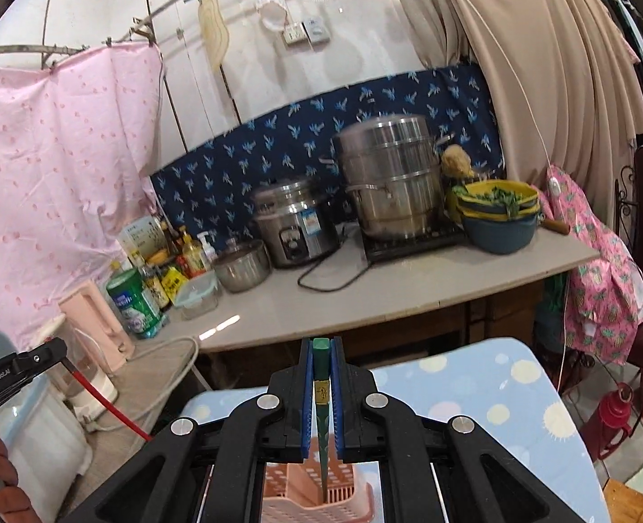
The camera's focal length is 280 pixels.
the spot at pixel (260, 251) vs the spot at pixel (247, 176), which is further away
the spot at pixel (247, 176)

Give the range difference of the spot at pixel (199, 308) relative to the spot at pixel (495, 221).
8.3 inches

How far is the spot at pixel (353, 179) from the spot at pixel (441, 80)?
23.2 inches

Do you think the spot at pixel (353, 179) or the spot at pixel (158, 130) is closer to the camera?
the spot at pixel (353, 179)

how far away is the spot at pixel (441, 80) from the camera in this shot
31.5 inches

